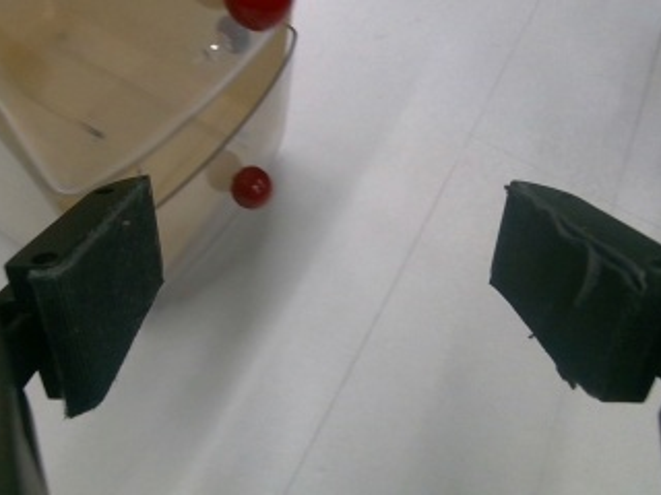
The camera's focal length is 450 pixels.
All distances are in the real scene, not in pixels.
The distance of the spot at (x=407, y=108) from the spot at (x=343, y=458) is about 0.207 meters.
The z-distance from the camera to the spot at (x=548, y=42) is 0.339 meters.
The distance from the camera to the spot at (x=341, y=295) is 0.221 meters.
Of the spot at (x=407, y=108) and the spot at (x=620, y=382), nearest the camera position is the spot at (x=620, y=382).
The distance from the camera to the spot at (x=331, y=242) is 0.234 meters.
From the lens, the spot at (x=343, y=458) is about 0.187 meters away.
